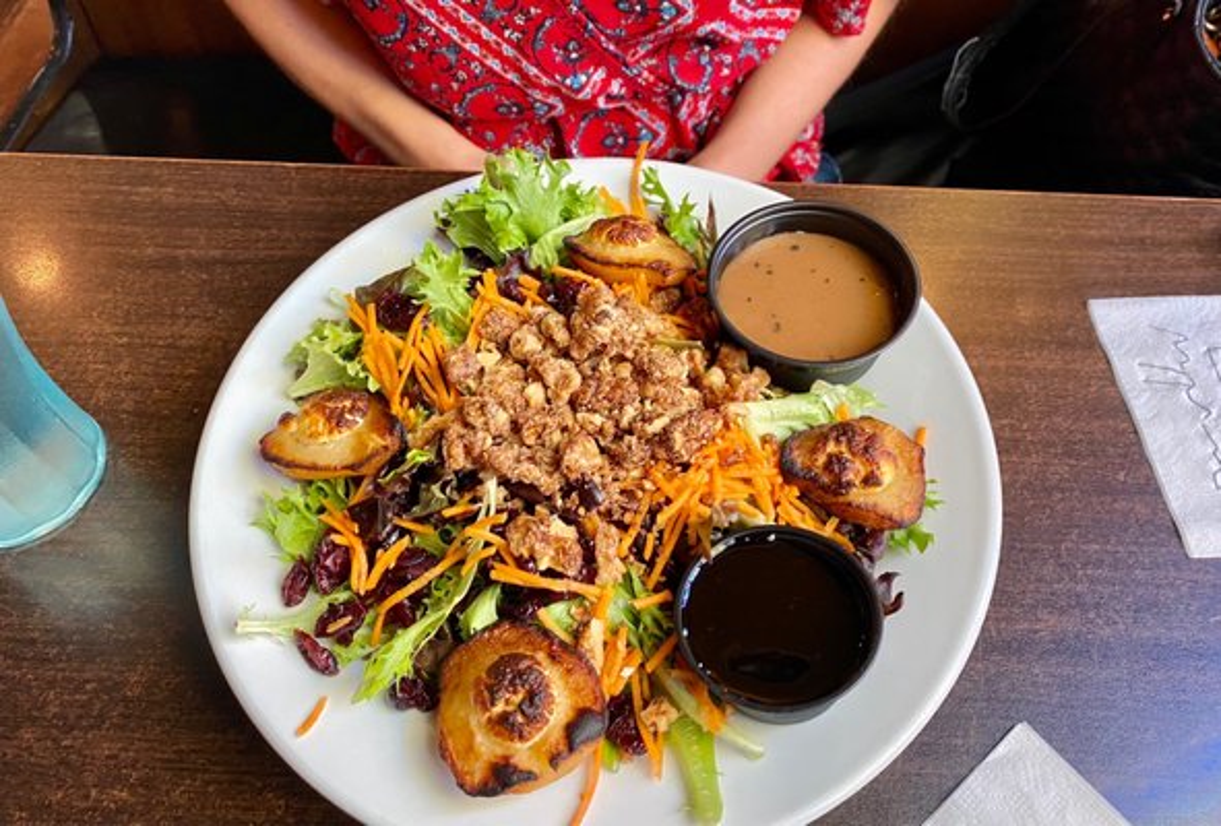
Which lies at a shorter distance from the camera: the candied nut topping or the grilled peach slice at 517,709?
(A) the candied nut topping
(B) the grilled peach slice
B
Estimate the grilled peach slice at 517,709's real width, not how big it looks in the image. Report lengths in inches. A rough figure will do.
2 inches
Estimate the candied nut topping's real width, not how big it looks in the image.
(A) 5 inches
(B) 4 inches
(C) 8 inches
B
